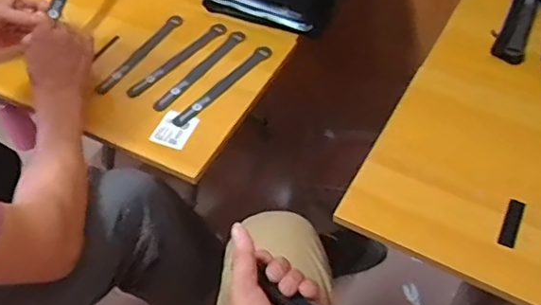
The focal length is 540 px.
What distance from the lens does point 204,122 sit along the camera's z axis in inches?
30.03

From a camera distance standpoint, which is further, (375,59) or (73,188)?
(375,59)

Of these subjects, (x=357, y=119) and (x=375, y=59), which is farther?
(x=357, y=119)

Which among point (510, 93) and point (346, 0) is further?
point (346, 0)

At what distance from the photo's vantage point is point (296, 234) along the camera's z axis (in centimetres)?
70.3

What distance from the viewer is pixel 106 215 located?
2.163ft

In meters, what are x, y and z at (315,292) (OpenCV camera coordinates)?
(0.040, 0.124, 0.481)

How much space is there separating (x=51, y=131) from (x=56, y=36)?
17.5 centimetres

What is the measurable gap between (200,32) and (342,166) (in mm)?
715

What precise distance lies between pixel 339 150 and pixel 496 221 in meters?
0.816

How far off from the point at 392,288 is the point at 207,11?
66.9 centimetres

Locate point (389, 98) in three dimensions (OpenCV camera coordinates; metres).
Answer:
(0.289, -0.130, 1.329)

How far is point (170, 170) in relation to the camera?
2.357ft

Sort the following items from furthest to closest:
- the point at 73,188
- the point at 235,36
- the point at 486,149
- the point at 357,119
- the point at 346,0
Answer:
1. the point at 357,119
2. the point at 346,0
3. the point at 235,36
4. the point at 486,149
5. the point at 73,188

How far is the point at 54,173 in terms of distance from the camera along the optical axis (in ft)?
1.983

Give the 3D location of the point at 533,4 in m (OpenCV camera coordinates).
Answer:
(0.429, -0.241, 0.895)

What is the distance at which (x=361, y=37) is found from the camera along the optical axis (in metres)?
1.226

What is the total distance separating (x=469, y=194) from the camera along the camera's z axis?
2.230 ft

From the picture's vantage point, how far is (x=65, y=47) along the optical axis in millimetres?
754

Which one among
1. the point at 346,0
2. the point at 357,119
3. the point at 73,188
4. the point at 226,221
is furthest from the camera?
the point at 226,221

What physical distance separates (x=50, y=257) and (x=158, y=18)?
490 mm

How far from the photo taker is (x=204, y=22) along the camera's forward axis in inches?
35.77

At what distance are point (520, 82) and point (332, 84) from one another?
0.574m
